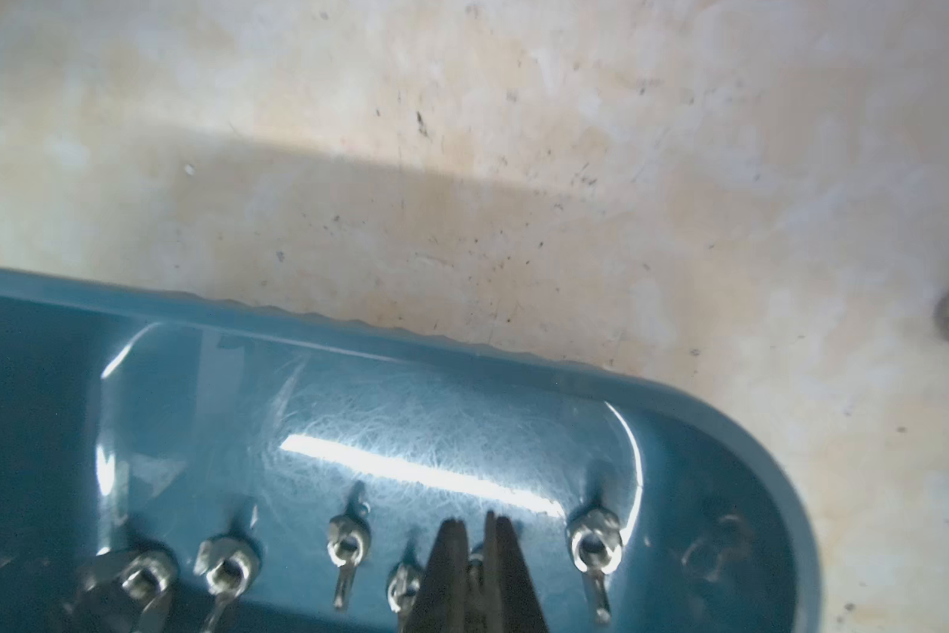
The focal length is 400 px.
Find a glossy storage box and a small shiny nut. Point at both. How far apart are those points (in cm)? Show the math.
Glossy storage box: pixel (118, 419), depth ≈ 16.0 cm
Small shiny nut: pixel (592, 532), depth ≈ 14.9 cm
Difference across the image ≈ 18.9 cm
Depth difference = 16.0 - 14.9 = 1.1 cm
Total distance = sqrt(difference across the image^2 + depth difference^2) = sqrt(18.9^2 + 1.1^2) = 18.9 cm
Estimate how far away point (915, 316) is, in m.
0.141
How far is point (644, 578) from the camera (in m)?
0.150
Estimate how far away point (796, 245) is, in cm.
14.1
